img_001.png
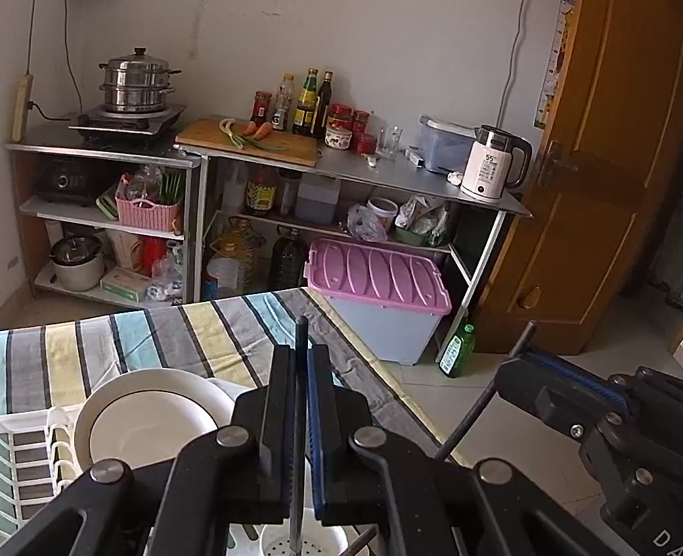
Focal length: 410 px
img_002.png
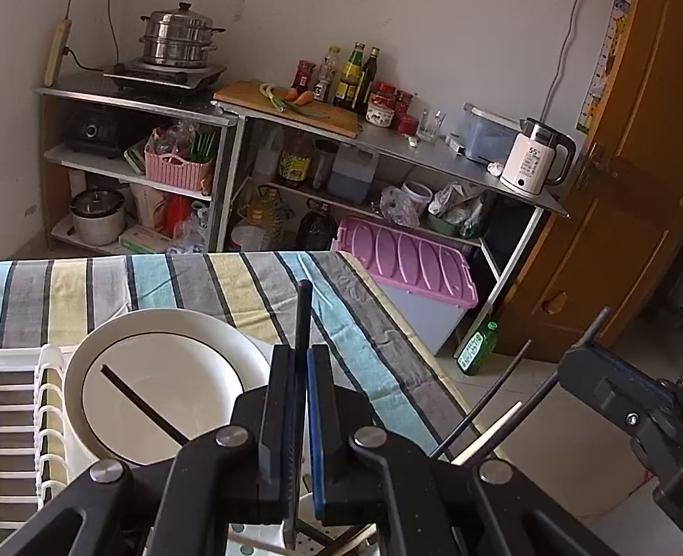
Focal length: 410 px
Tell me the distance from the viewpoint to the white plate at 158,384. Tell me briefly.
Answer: The white plate at 158,384 sits 0.9 ft from the camera.
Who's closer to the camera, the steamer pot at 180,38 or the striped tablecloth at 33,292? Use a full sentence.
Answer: Looking at the steamer pot at 180,38 and the striped tablecloth at 33,292, what sits nearer the lens is the striped tablecloth.
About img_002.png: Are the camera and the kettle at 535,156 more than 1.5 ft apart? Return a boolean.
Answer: true
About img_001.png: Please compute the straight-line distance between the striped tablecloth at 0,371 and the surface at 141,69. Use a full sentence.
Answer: The striped tablecloth at 0,371 and the surface at 141,69 sit about 3.6 ft from each other.
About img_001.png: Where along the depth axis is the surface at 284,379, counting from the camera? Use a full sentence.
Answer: Seen from the camera, the surface at 284,379 lies at a depth of 0.3 ft.
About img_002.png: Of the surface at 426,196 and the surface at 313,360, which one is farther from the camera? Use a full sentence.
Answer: Between the surface at 426,196 and the surface at 313,360, the one that lies farther from the camera is the surface at 426,196.
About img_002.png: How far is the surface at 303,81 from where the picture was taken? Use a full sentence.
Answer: Along the camera's viewing axis, the surface at 303,81 is 4.5 ft out.
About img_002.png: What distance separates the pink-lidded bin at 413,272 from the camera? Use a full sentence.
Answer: The pink-lidded bin at 413,272 is at a depth of 4.6 ft.
